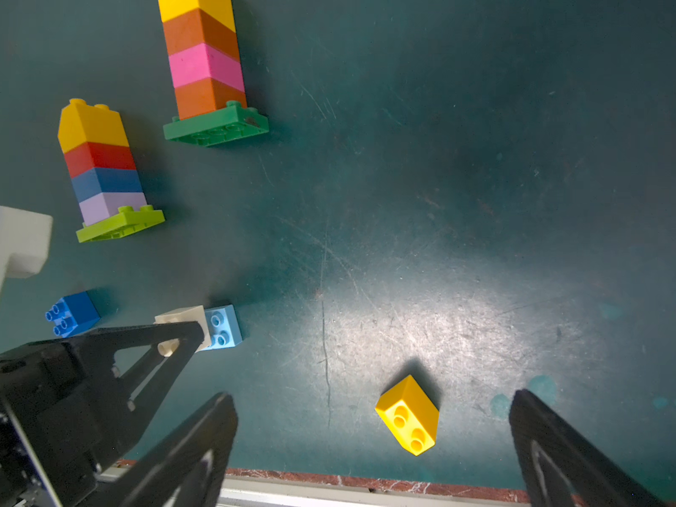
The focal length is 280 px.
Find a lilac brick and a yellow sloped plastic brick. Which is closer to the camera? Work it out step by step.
Lilac brick: at (102, 205), depth ≈ 22.8 cm
Yellow sloped plastic brick: at (407, 410), depth ≈ 18.0 cm
Depths: 18.0 < 22.8
Closer: yellow sloped plastic brick
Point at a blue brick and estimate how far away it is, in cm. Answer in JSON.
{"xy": [99, 180], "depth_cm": 22.6}
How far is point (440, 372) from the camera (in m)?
0.199
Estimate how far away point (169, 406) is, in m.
0.290
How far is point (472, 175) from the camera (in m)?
0.175
